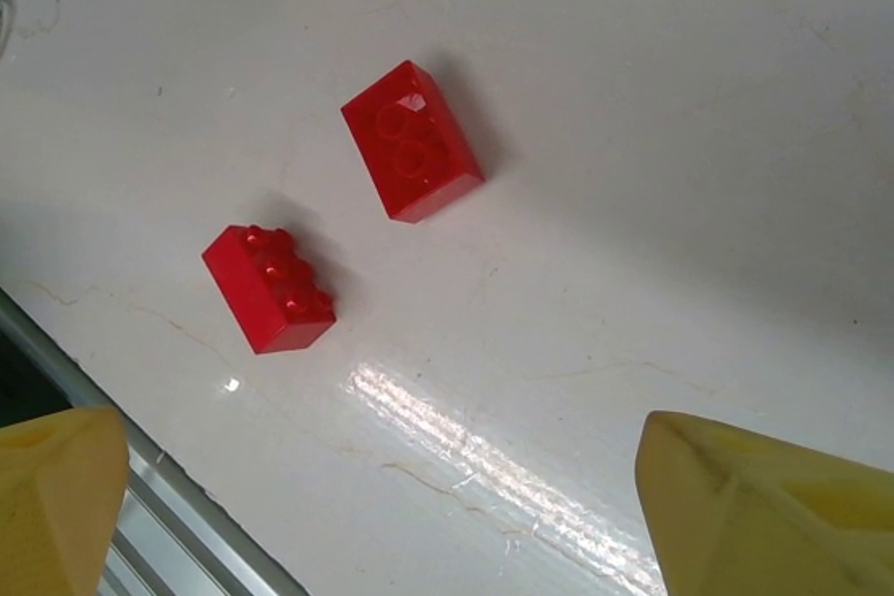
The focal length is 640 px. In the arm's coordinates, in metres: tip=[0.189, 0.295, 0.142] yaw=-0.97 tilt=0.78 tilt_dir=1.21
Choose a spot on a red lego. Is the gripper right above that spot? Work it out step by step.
Red lego: at (414, 149)
Where the gripper would land: (577, 370)
Gap right in the picture ≈ -0.048 m
Gap up in the picture ≈ 0.074 m
Picture right, in the arm's axes = (cos(yaw), sin(yaw)) = (cos(-0.97), sin(-0.97)) = (0.565, -0.825)
Picture up, in the arm's axes = (-sin(yaw), cos(yaw)) = (0.825, 0.565)
Move = gap right × picture right + gap up × picture up = -0.048 × (0.565, -0.825) + 0.074 × (0.825, 0.565) = (0.034, 0.081) m
Target = tip + move = (0.189, 0.295) + (0.034, 0.081) = (0.223, 0.376) m
Length of the move = √(0.034² + 0.081²) = 0.088 m
Lined up (within 0.02 m)? 0.088 ≥ 0.02, so no
